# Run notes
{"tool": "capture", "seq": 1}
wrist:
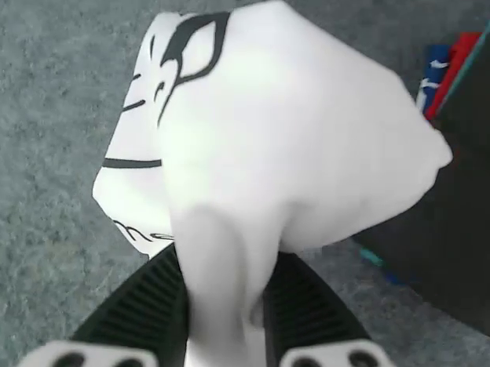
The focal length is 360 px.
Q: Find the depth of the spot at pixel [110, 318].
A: Approx. 85mm
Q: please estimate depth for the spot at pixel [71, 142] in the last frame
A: Approx. 302mm
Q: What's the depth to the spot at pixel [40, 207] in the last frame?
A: Approx. 317mm
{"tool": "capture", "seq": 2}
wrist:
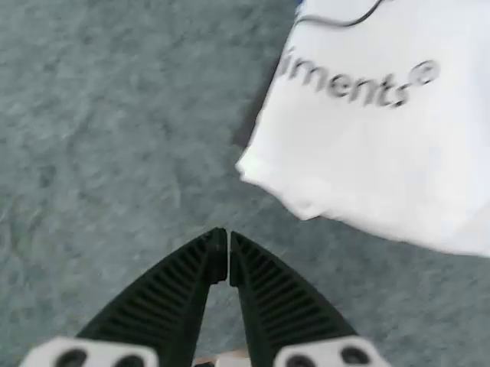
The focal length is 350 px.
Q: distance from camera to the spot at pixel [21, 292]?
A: Approx. 288mm
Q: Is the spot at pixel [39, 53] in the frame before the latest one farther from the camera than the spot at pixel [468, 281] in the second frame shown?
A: Yes
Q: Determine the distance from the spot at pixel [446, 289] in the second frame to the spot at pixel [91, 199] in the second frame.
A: Approx. 280mm
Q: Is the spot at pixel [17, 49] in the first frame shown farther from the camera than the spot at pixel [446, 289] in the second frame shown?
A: Yes
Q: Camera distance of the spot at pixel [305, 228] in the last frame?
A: Approx. 266mm
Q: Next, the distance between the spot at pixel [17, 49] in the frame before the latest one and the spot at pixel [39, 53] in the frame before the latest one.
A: Approx. 21mm
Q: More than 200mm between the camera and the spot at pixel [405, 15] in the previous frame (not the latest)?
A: Yes
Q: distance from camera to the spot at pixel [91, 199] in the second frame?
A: Approx. 278mm
